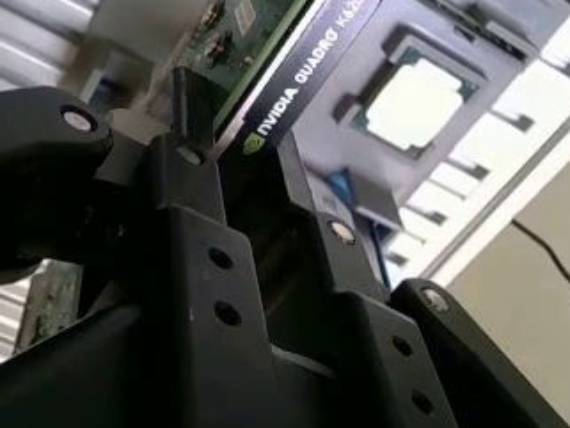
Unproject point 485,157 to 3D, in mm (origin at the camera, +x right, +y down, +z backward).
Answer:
(119, -35, -436)

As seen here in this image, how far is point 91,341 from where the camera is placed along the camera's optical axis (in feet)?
0.253

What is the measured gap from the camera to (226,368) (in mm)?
74

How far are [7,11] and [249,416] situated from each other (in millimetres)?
339

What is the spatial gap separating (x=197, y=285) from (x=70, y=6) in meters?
0.312

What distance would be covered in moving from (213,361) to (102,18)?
31.8cm

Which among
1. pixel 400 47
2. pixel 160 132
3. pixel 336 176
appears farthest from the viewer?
pixel 336 176

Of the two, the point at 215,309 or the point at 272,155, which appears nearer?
the point at 215,309

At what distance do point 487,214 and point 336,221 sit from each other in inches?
14.07

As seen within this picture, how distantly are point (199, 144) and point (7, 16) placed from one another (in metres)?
0.282

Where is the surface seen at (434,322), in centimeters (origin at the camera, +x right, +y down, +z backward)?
(2.2, 1.6, -11.3)

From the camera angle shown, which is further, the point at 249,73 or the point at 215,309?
the point at 249,73

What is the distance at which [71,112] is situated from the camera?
0.345 ft

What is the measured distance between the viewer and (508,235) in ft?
5.348

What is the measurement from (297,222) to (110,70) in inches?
10.23

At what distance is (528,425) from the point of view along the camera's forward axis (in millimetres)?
99

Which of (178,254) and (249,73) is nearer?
(178,254)

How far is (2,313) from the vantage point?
47.6cm

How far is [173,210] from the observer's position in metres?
0.095

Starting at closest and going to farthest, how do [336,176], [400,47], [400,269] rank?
[400,47]
[336,176]
[400,269]

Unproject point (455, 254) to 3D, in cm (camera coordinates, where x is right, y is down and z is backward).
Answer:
(11.0, 2.6, -48.2)

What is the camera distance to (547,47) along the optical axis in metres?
0.396

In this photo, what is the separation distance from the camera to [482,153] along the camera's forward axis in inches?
17.12
